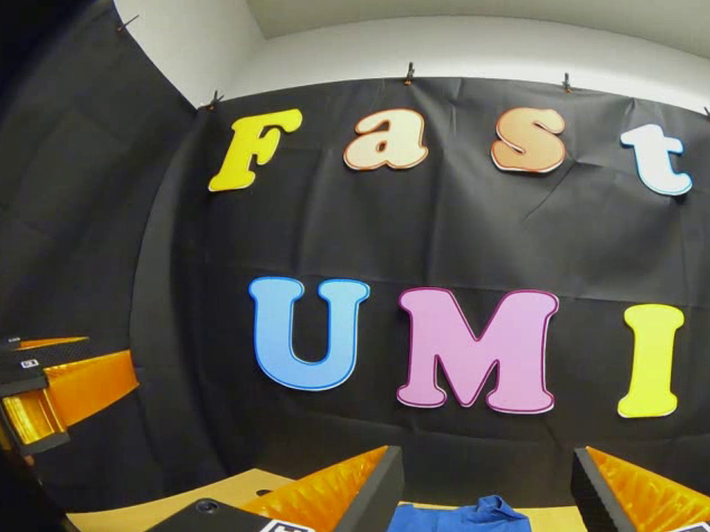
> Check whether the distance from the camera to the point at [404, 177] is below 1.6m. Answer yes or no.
Yes.
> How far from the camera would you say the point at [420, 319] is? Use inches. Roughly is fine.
30
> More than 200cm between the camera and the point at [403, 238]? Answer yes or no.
No.
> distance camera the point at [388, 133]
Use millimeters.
959
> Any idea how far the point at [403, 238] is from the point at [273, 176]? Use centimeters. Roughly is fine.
44
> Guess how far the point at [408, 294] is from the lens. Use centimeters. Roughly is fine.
80
